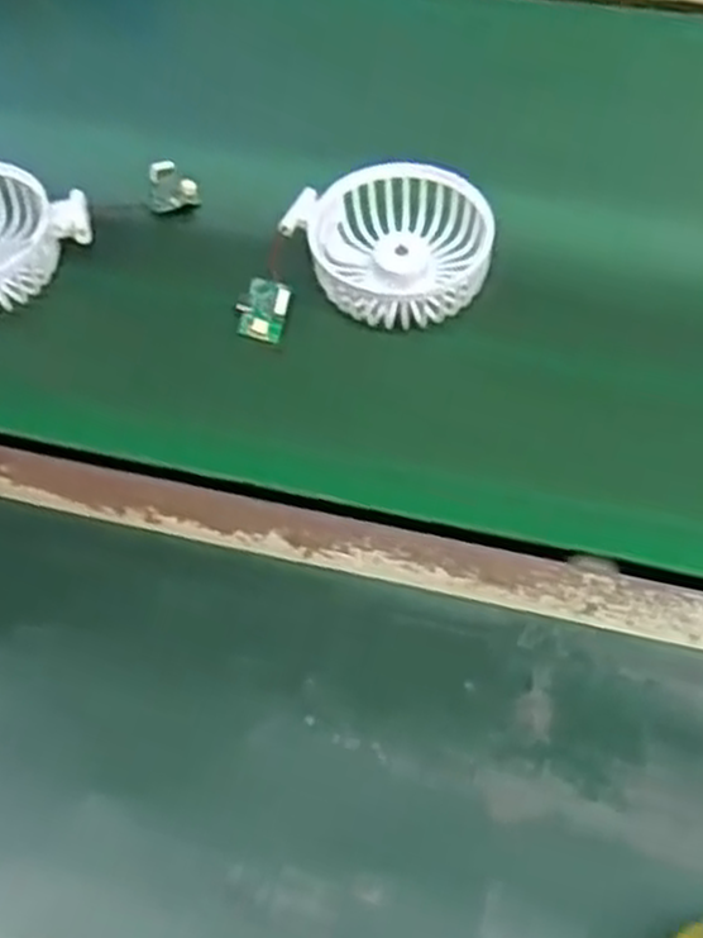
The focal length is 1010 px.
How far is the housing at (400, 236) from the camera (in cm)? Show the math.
Opposite edges: (278, 230), (496, 230)
True span: about 11.0 cm
Span in the image = 496 - 278 = 218 px
Distance from the camera = focal length * true span / span in the image = 1010 * 11.0 / 218 = 51.0 cm
